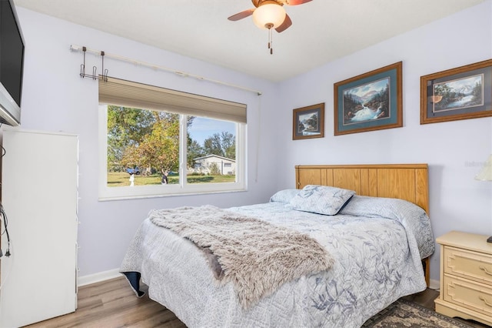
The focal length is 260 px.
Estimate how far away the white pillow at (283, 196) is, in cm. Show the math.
Endpoints: (269, 201), (300, 190)
Actual size ~ 41.5 cm
Apparent size = sqrt((300 - 269)**2 + (201 - 190)**2) = 33 px
Distance = focal length * actual size / apparent size = 260 * 41.5 / 33 = 327.0 cm
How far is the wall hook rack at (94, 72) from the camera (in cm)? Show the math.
Endpoints: (83, 46), (83, 78)
Actual size ~ 32.9 cm
Apparent size = 78 - 46 = 32 px
Distance = focal length * actual size / apparent size = 260 * 32.9 / 32 = 267.3 cm
